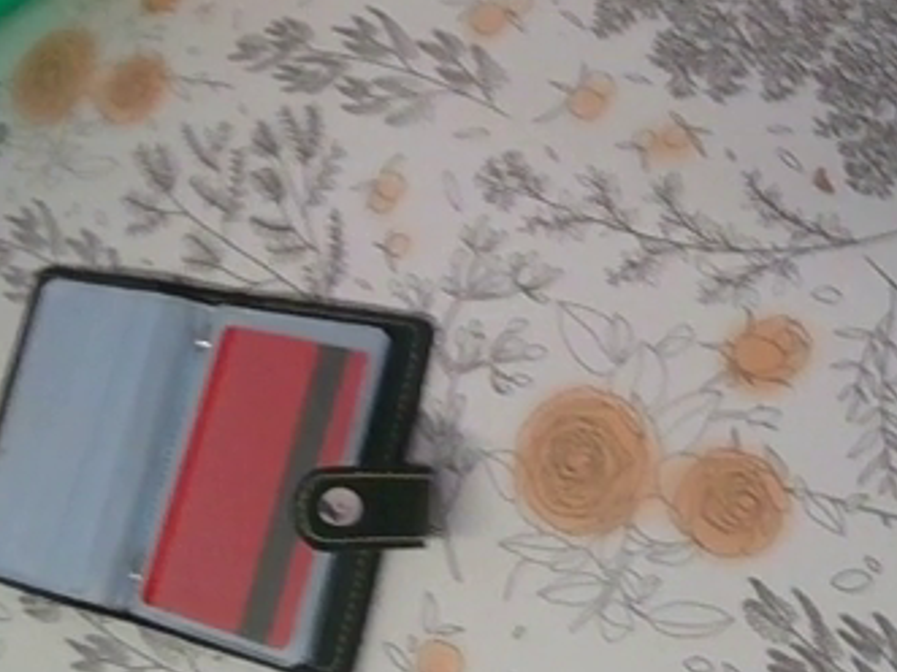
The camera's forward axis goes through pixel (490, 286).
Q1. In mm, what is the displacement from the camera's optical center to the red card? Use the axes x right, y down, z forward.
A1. (-73, 78, 331)

